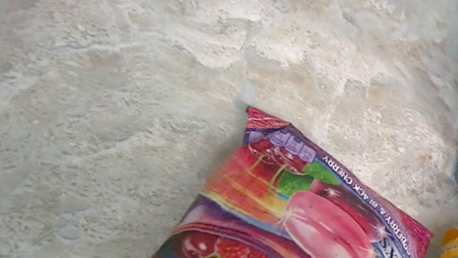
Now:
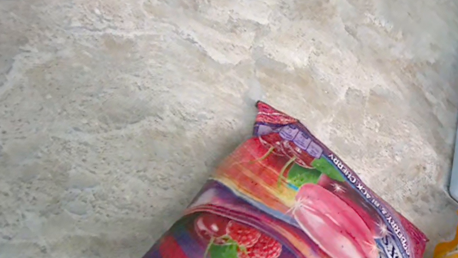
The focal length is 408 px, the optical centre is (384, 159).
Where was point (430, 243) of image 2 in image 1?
[436, 236]
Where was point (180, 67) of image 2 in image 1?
[169, 76]
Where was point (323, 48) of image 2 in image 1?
[319, 40]
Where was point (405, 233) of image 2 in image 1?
[406, 232]
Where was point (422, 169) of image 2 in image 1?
[428, 158]
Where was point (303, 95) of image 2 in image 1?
[299, 93]
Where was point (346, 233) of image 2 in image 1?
[340, 241]
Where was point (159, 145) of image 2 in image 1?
[149, 160]
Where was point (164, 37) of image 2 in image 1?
[151, 47]
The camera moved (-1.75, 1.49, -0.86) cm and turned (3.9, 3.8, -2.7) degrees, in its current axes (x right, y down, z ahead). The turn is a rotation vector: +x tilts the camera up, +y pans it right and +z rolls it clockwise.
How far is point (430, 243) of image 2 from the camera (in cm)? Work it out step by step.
In image 1: (436, 236)
Lens distortion: small, but non-square pixels can throw off triangulation
Depth: about 28.7 cm
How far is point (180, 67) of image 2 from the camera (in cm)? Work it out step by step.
In image 1: (169, 76)
Lens distortion: small, but non-square pixels can throw off triangulation
Depth: about 22.6 cm
